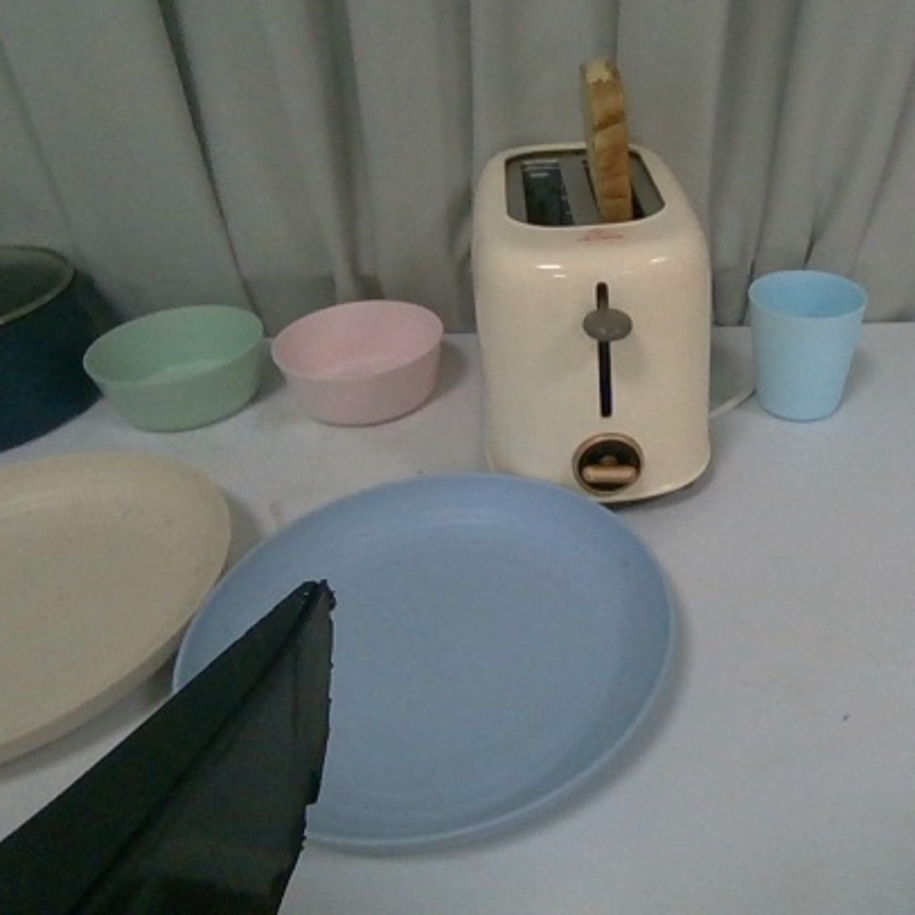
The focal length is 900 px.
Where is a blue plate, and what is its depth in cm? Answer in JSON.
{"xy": [501, 616], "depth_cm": 45.1}
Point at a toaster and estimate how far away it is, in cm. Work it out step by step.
Position in the image: (591, 307)
Edge pixels: (479, 327), (711, 317)
Apparent size = √((711 − 479)² + (327 − 317)²) = 232 px
Physical size ≈ 12.6 cm
Distance = focal length × physical size ÷ apparent size = 900 × 12.6 ÷ 232 = 48.9 cm
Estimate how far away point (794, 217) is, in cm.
64.6
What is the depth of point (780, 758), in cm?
38.1
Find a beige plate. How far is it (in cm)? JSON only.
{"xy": [34, 587], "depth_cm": 47.2}
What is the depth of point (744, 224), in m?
0.658
